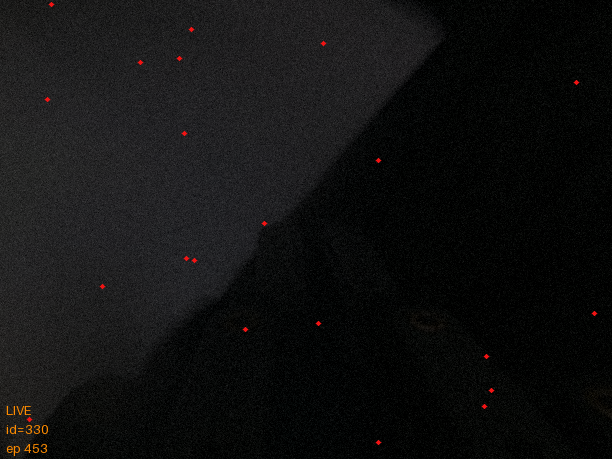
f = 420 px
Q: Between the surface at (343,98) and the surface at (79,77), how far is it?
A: Just about 10.6 centimetres.
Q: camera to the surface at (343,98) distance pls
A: 15.6 centimetres, roughly.
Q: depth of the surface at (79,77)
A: Somewhere near 16.0 centimetres.
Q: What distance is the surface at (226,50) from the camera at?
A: Looks like 16.8 centimetres.
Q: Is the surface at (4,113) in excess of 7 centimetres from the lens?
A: yes
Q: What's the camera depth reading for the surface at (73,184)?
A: Close to 13.7 centimetres.
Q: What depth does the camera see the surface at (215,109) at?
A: It's 15.3 centimetres away.
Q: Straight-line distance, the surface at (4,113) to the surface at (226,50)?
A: Estimated: 9.0 centimetres.
